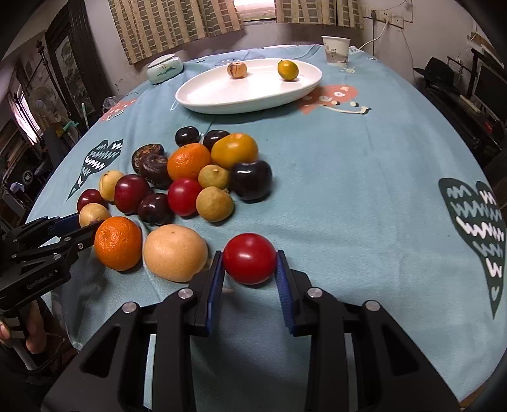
Q: Looking at the picture, what's the actual width of the red tomato located at (250,258)?
A: 31 millimetres
Q: Tell me which of the red tomato located at (250,258) and the white oval plate located at (221,98) sits nearer to the lens.
A: the red tomato
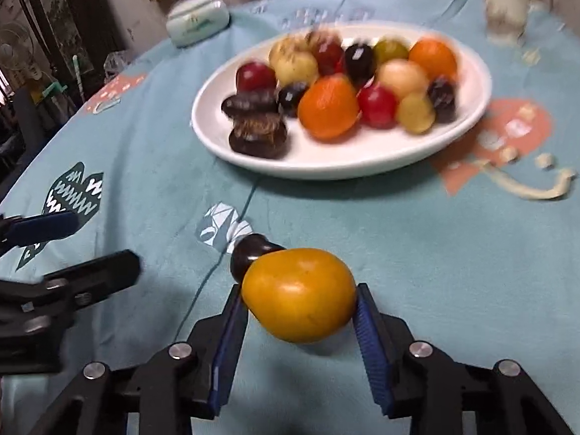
Q: Looking at the picture, what's the actual width of the smooth yellow-orange rounded fruit located at (298,293)?
A: 41 millimetres
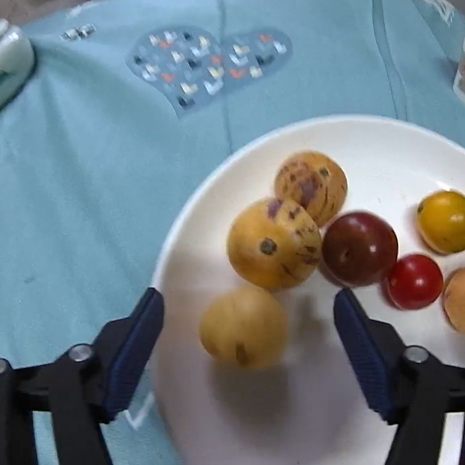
Q: Looking at the picture, what's the actual width of the small yellow fruit located at (244,327)?
A: 38 millimetres
